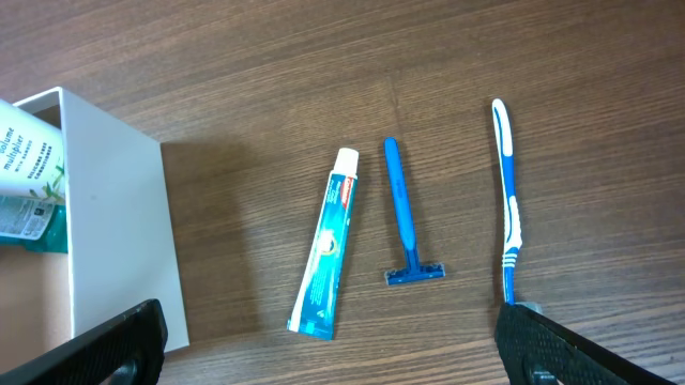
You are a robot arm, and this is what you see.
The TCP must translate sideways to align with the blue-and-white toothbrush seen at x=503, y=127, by 12 centimeters right.
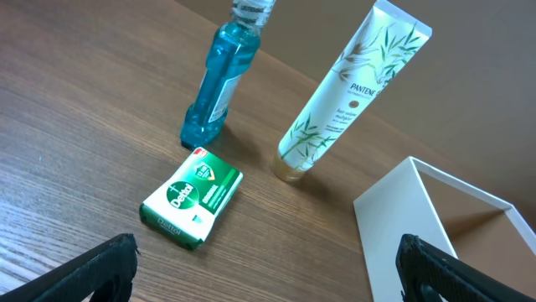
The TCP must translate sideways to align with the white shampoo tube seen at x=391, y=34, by 11 centimeters right.
